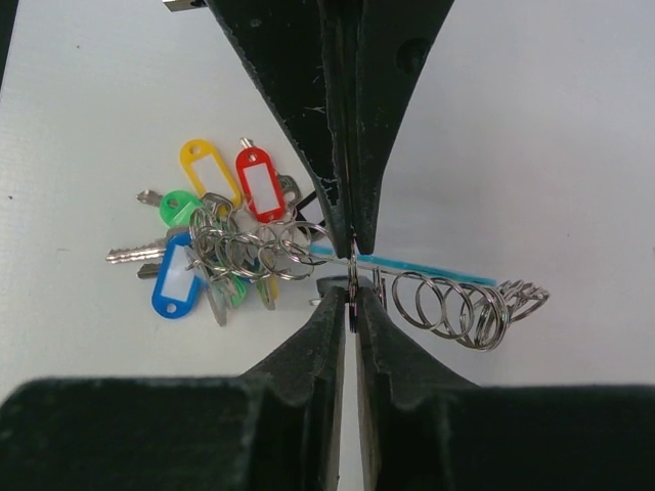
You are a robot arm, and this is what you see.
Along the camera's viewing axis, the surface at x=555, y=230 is 14.2 inches out.
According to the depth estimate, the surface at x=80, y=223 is 9.6 inches from the camera.
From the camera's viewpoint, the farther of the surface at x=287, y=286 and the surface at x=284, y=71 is the surface at x=287, y=286.
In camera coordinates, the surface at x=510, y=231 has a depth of 13.6 inches.
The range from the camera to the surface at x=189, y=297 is 9.8 inches.
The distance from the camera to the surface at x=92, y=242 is 9.6 inches.
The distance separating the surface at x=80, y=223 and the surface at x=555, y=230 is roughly 13.6 inches.
